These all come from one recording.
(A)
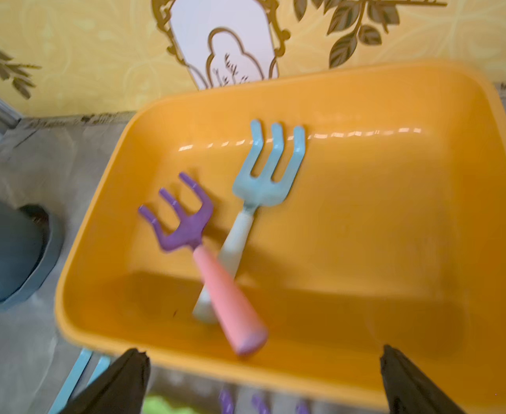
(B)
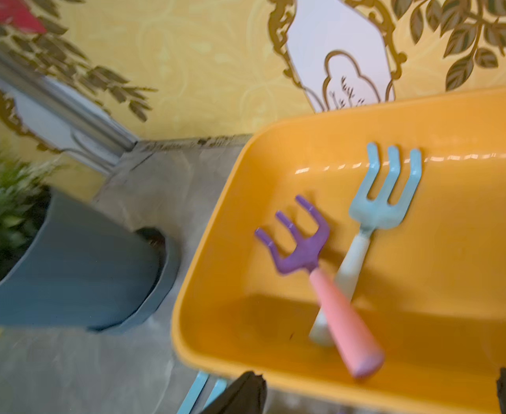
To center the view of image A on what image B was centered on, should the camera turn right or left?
left

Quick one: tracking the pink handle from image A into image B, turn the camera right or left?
right

